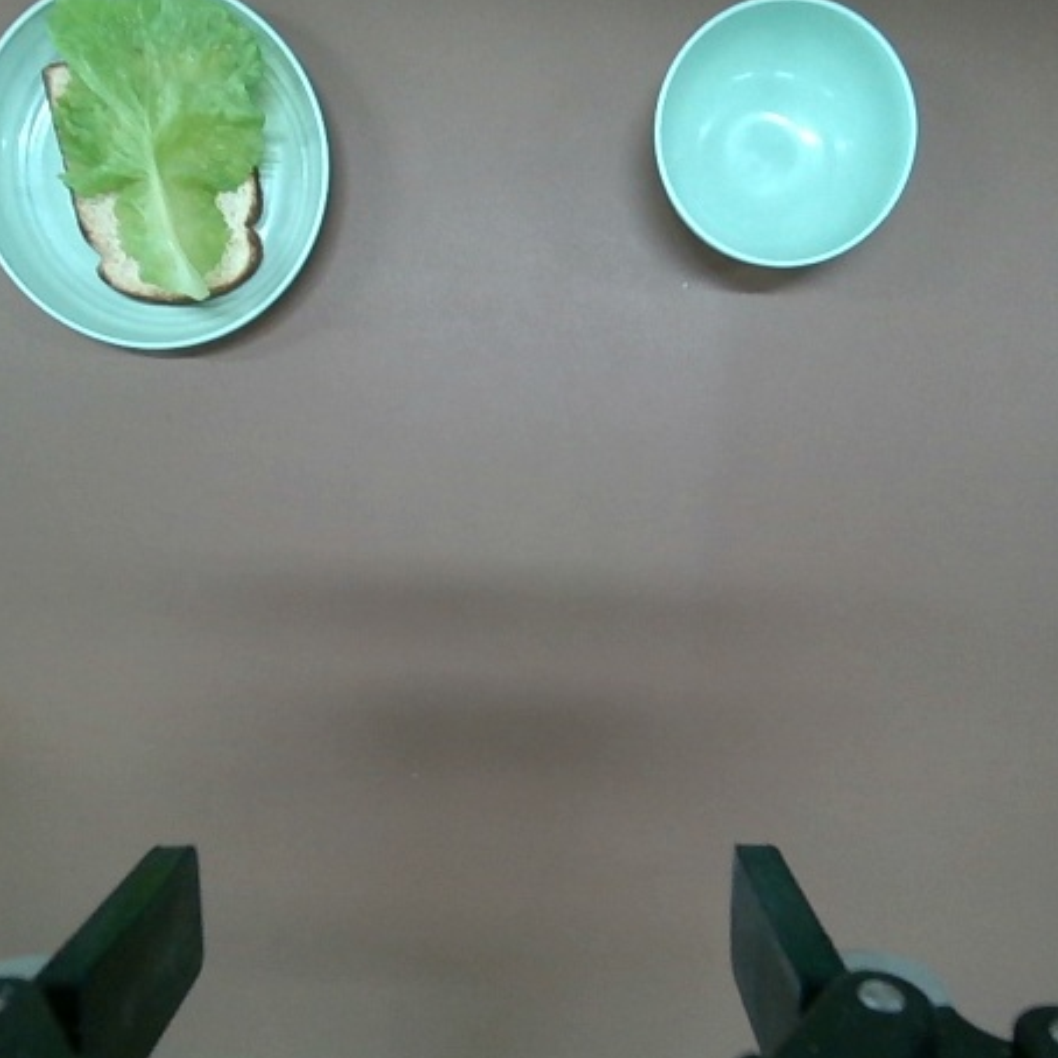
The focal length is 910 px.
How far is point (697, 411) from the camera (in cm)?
52.8
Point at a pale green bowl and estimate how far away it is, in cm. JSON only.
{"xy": [784, 131], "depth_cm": 49.8}
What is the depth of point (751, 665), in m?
0.547
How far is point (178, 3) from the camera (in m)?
0.478
